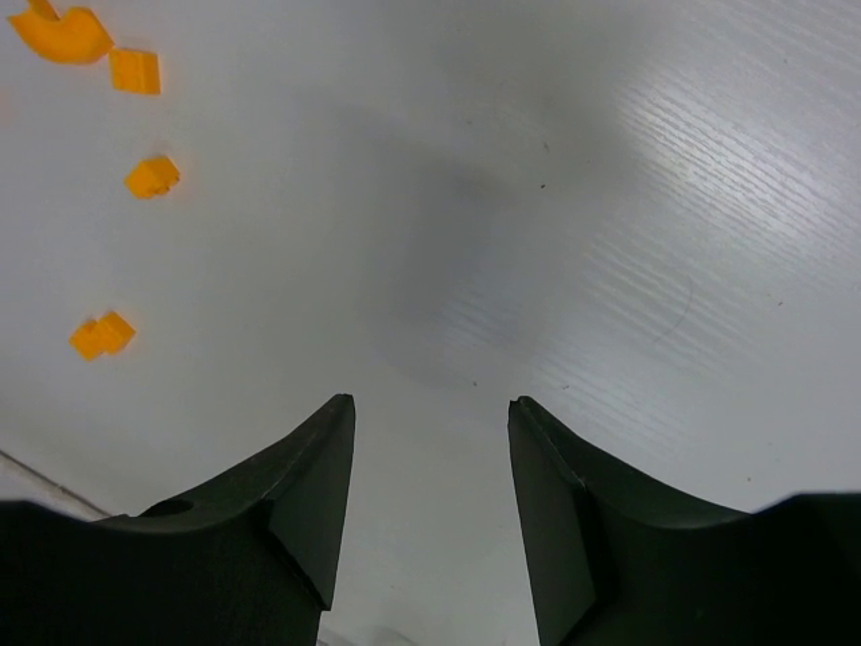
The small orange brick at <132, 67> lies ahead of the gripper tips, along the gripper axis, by 144 millimeters.
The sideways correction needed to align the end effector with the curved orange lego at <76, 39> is 149 millimeters to the left.
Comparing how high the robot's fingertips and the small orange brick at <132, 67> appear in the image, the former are lower.
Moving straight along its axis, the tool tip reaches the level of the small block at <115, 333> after 103 millimeters.
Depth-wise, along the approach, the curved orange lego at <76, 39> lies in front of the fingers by 157 millimeters.
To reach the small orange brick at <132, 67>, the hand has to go left.
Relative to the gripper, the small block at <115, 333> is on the left.
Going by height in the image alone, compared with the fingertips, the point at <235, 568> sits lower.
